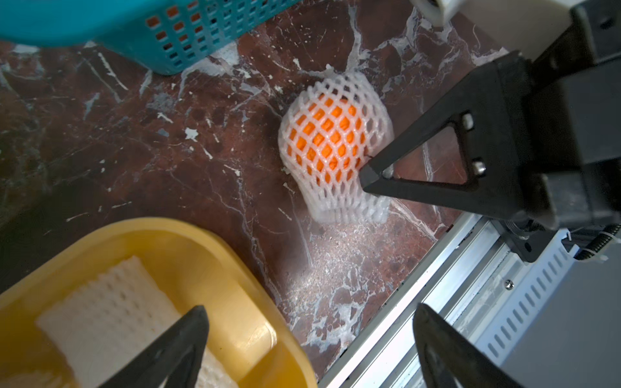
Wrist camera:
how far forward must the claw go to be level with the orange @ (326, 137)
Approx. 83 mm
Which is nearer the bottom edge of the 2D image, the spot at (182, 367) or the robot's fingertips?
The spot at (182, 367)
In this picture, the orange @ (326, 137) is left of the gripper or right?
Right
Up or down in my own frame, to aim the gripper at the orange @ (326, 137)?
Up
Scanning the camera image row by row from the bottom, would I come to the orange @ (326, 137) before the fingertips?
No
